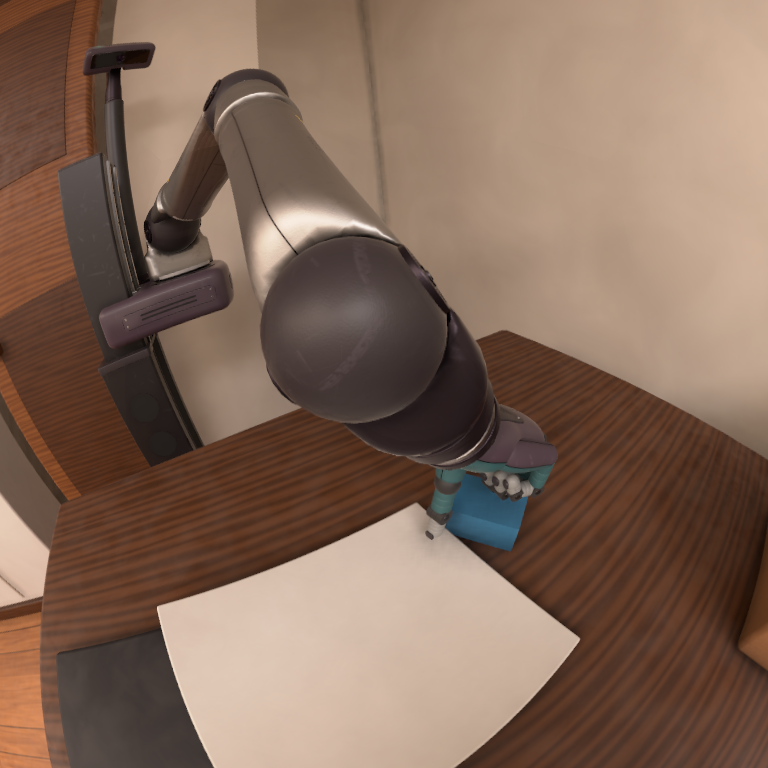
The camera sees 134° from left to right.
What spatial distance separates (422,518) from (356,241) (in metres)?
0.28

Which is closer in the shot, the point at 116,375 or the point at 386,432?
the point at 386,432

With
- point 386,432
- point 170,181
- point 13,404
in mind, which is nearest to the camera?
point 386,432

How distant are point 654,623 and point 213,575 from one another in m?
0.43

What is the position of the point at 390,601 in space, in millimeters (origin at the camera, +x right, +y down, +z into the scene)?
(5, 176, 227)

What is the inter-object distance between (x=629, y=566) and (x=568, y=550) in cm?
7.2

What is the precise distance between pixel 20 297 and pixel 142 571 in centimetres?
88.5

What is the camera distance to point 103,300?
16.83 inches

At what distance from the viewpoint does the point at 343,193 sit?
128 mm

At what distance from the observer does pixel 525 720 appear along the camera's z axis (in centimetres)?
13.6

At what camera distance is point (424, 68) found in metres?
0.81

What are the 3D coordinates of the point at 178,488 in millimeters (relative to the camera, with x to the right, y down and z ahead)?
(-285, 145, 380)

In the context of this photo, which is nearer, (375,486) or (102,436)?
(375,486)

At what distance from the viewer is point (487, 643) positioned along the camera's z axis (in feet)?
0.62

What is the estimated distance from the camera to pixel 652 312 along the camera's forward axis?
597 millimetres

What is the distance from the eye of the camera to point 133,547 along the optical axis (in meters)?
0.29

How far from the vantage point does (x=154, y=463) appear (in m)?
0.58

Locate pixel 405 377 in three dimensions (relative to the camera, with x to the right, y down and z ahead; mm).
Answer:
(7, -2, 110)

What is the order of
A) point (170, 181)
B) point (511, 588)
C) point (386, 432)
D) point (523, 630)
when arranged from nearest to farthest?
point (386, 432)
point (523, 630)
point (511, 588)
point (170, 181)

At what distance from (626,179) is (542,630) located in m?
0.87

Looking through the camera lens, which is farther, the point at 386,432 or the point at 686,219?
the point at 686,219

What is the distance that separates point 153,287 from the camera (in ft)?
1.54

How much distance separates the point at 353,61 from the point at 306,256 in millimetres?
1643
